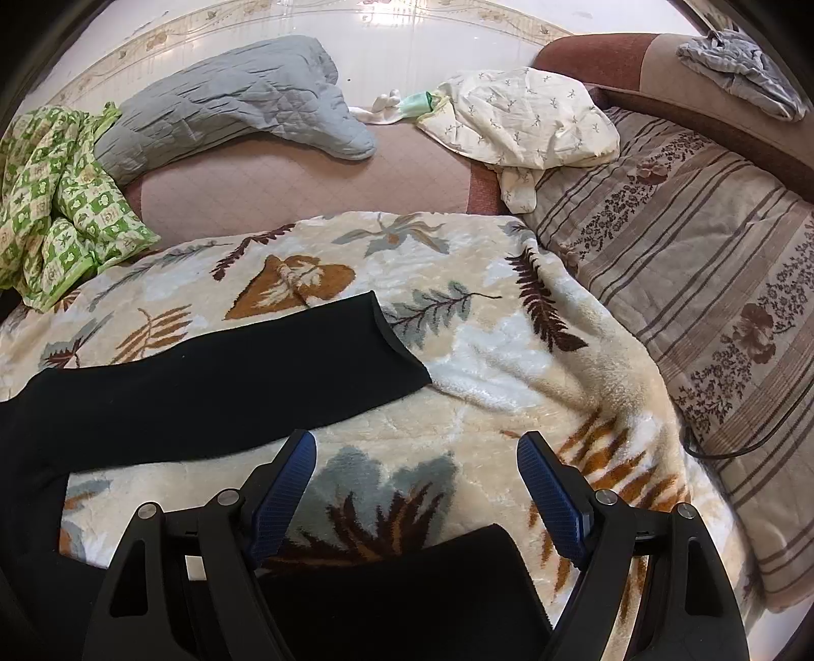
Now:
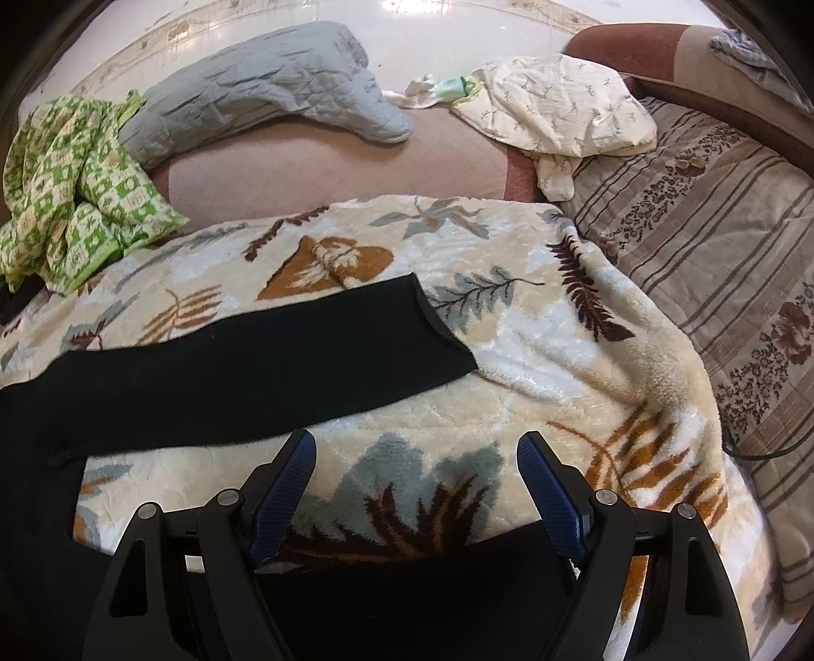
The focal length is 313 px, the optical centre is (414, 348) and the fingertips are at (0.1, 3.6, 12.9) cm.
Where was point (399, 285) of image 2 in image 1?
[357, 303]
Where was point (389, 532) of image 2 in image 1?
[351, 537]
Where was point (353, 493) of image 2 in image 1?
[316, 502]
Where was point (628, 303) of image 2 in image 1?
[582, 313]
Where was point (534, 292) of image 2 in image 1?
[490, 306]
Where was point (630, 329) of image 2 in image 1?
[583, 339]
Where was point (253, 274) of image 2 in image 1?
[220, 294]
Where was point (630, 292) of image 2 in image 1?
[585, 302]
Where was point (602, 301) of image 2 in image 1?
[558, 312]
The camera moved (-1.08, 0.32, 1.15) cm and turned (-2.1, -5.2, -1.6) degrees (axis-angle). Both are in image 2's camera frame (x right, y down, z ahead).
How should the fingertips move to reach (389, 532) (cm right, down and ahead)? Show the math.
Match in image 1: (351, 537)
Lens distortion: too large to triangulate
Estimated depth ~ 13.4 cm
Right of the camera ~ -1.2 cm
Down from the camera ~ 9.0 cm
From the fingertips = (right, down, depth) - fingertips = (-1.2, 9.0, 13.4) - (0.1, 3.6, 12.9) = (-1.3, 5.4, 0.5) cm
Is that point where the fingertips would close? no
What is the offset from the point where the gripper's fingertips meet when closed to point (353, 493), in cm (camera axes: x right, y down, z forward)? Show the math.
Match in image 1: (316, 502)
Lens distortion: too large to triangulate
Estimated depth ~ 14.8 cm
Right of the camera ~ -3.1 cm
Down from the camera ~ 7.5 cm
From the fingertips = (right, down, depth) - fingertips = (-3.1, 7.5, 14.8) - (0.1, 3.6, 12.9) = (-3.2, 3.9, 1.9) cm
Is that point where the fingertips would close? no
